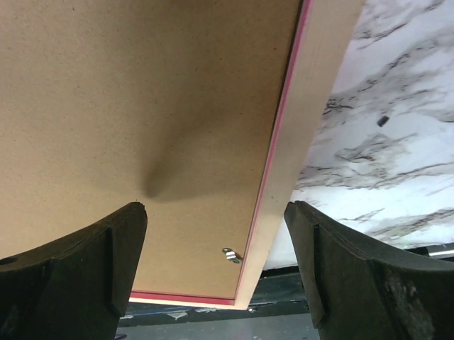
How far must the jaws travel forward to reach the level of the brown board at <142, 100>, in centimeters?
1.9 centimeters
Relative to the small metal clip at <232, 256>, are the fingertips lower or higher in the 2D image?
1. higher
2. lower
1.
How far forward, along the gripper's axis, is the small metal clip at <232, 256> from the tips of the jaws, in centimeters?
0.7 centimeters
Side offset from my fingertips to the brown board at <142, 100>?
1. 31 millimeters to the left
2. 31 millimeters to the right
1.
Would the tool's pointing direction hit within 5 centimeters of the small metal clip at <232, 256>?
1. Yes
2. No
2.
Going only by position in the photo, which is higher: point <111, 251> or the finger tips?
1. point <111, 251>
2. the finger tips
2.
